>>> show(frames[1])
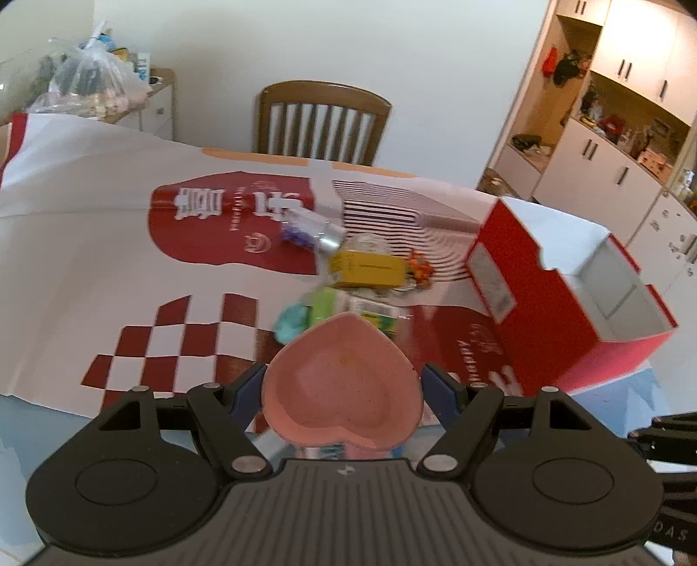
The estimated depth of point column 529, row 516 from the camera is 4.0cm.
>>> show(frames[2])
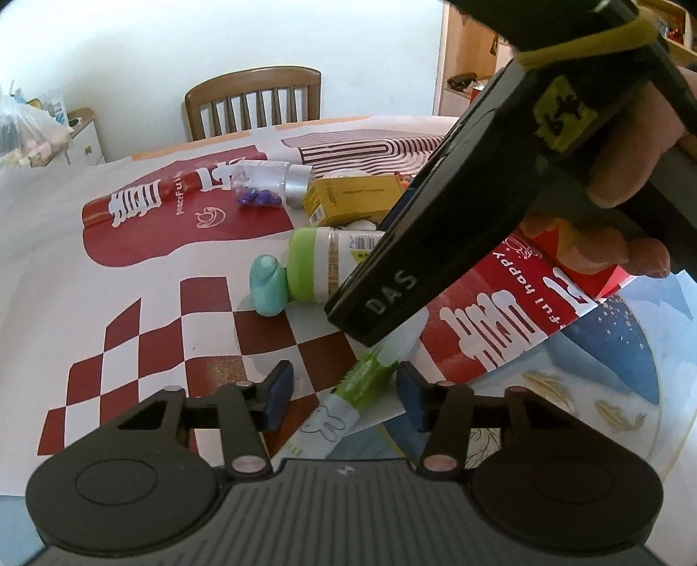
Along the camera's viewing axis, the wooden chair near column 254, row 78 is 84.9cm out.
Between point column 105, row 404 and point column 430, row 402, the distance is 17.3cm.
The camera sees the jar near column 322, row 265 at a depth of 18.0cm.
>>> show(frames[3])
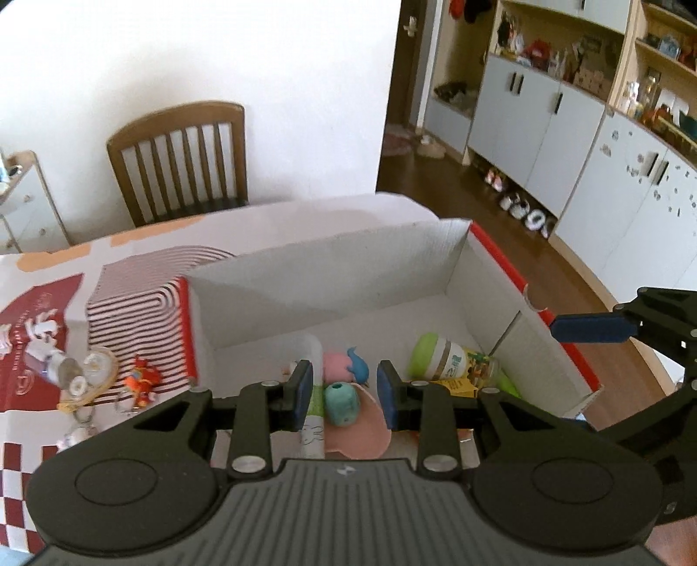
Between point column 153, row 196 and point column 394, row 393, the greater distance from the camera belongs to point column 153, row 196.
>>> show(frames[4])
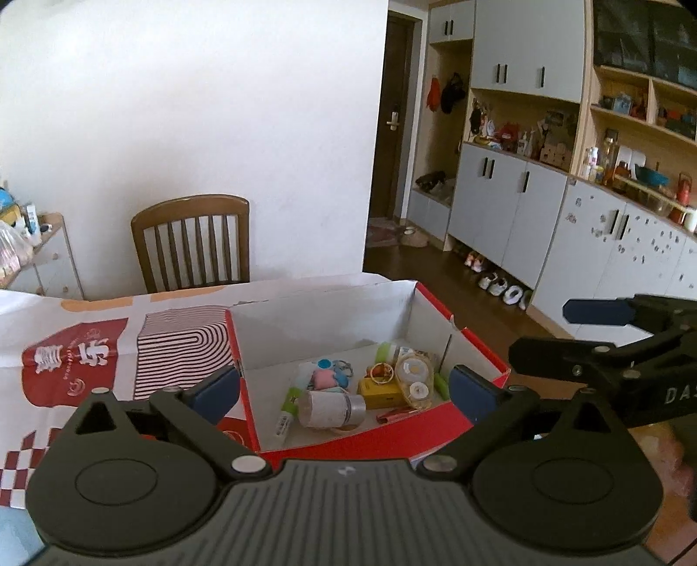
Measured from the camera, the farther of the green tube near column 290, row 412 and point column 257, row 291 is point column 257, row 291.
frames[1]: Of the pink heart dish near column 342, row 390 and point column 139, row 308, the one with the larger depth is point column 139, row 308.
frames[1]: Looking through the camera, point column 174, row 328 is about 25.2cm away.
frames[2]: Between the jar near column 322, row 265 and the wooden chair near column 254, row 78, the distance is 97.7cm.
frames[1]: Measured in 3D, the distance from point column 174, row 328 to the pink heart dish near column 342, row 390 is 19.1cm.
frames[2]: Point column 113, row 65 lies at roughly 62.7cm from the camera.
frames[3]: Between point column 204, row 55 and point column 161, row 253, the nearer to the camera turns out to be point column 161, row 253.
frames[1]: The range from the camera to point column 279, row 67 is 88.5cm.
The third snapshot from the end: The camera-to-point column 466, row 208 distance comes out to 7.1cm.
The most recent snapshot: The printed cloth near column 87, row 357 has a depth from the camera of 39.5cm.
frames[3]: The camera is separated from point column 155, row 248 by 40.1cm.
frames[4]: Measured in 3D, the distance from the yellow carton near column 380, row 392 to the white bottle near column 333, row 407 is 8.0cm.
